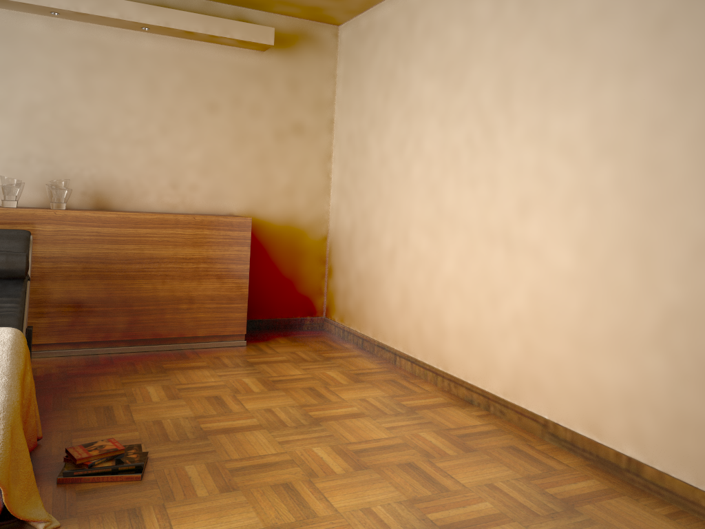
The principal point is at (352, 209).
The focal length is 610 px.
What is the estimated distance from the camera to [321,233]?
495 cm

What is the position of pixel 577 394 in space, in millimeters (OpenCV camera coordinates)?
(961, 789, 2601)

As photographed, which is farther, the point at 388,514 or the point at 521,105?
the point at 521,105

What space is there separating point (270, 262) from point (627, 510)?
3150 mm

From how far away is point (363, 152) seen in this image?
4483 mm

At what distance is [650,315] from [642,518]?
705mm

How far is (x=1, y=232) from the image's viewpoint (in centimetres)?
311

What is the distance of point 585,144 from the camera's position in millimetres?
2620

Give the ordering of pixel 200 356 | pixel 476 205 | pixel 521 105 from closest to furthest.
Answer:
1. pixel 521 105
2. pixel 476 205
3. pixel 200 356

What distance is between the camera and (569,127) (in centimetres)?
270

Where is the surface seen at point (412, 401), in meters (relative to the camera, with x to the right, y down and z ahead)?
(0.31, 1.01, 3.21)

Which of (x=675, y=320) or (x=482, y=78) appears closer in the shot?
(x=675, y=320)

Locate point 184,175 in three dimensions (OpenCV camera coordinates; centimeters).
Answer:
(-123, -25, 445)

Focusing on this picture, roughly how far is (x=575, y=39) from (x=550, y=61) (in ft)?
0.53

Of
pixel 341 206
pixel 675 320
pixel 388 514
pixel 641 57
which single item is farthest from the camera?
pixel 341 206

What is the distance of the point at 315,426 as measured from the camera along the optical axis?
277cm

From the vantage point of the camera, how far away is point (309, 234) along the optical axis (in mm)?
4902

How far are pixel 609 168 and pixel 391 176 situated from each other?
179 cm

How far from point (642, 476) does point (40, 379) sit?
2.94 m

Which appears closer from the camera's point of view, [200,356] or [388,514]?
[388,514]

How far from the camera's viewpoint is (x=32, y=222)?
3633 millimetres

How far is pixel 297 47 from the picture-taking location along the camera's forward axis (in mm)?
4812

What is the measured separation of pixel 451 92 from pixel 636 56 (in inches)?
49.1
